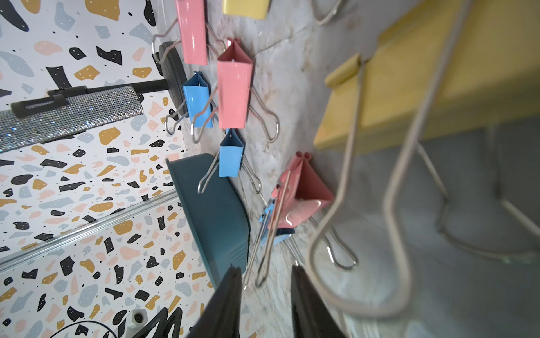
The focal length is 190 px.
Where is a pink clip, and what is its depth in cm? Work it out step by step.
Pixel: (235, 64)
Endpoints: (217, 83), (250, 83)
Span in the image = 250 - 217 = 33 px
Real span ≈ 2.0 cm
Distance = focal length × real span / span in the image = 190 × 2.0 / 33 = 11.5 cm
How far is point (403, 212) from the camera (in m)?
0.07
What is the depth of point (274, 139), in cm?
12.3
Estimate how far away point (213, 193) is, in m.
0.24
